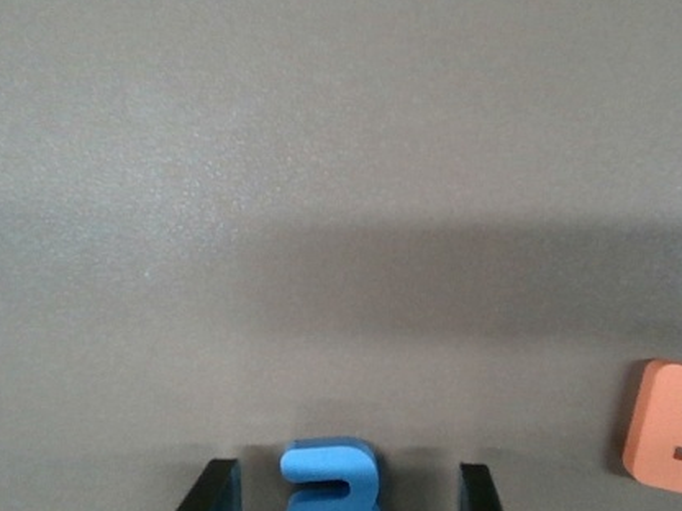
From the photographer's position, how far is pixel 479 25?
158 millimetres

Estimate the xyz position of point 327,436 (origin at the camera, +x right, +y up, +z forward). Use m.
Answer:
(-0.003, -0.047, 0.165)

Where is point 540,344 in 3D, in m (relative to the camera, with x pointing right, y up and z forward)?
(0.051, -0.023, 0.160)

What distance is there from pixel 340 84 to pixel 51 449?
0.121m

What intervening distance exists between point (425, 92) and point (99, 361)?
0.355 ft

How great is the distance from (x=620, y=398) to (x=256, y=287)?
9.9cm

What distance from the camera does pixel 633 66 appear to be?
0.511 feet

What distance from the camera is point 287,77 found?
0.162 meters

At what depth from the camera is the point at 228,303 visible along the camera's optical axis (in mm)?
165

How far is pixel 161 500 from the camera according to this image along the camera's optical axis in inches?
6.63

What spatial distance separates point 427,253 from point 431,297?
1.1cm

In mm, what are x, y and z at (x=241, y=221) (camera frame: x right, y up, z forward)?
(-25, 8, 164)

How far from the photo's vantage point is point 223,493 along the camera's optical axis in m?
0.149

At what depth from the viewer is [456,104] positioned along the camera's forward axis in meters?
0.159

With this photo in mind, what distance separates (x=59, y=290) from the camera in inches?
6.60

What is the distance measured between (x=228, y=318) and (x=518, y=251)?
0.076 meters

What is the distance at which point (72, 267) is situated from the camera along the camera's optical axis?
16.7 centimetres

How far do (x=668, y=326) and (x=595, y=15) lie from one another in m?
0.081
